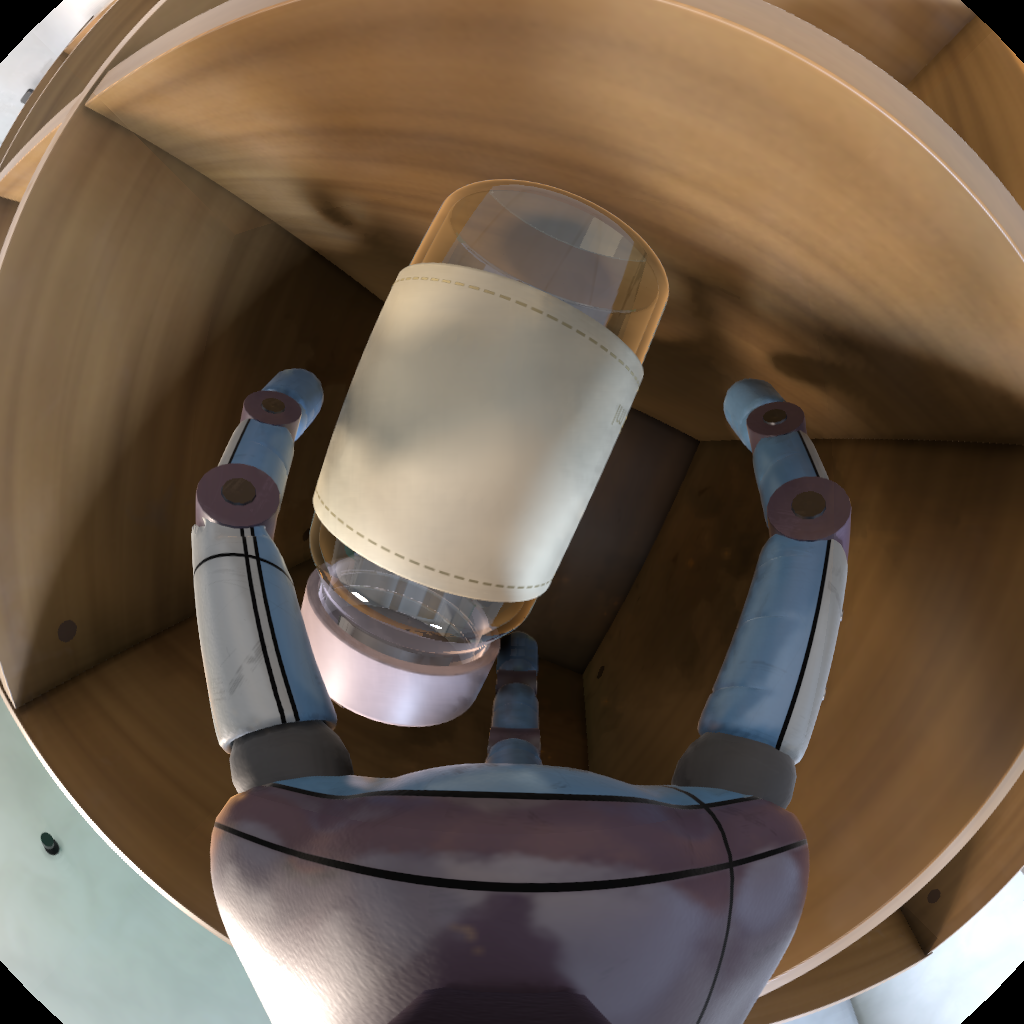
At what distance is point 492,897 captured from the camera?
0.73 inches

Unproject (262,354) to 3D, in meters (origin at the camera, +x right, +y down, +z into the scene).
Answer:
(-0.155, -0.098, 0.210)

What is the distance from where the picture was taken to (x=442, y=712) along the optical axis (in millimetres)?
117

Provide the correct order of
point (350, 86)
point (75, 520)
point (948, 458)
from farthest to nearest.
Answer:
point (75, 520) → point (948, 458) → point (350, 86)

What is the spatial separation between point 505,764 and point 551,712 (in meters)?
0.324

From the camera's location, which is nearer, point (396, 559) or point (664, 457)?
point (396, 559)

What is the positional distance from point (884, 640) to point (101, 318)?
0.310 meters

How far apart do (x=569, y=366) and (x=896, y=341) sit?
8.5 cm

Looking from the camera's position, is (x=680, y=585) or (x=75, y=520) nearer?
(x=75, y=520)

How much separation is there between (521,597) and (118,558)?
21.9cm

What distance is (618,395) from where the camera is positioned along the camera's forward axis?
9.9 cm

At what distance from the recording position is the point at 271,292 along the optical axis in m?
0.189

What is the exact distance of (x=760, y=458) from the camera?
0.083 meters

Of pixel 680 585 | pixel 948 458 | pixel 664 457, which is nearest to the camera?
pixel 948 458

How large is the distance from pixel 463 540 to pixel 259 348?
0.693 feet

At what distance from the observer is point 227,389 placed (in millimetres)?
194

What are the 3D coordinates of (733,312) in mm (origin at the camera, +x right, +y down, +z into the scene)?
(68, -62, 103)

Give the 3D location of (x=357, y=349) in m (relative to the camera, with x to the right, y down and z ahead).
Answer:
(-0.132, -0.139, 0.315)

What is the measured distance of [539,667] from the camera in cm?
38.8

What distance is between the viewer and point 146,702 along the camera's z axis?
0.476 feet

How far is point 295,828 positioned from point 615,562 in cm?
37.4

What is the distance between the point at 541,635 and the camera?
0.402 meters

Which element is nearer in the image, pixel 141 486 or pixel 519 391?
pixel 519 391
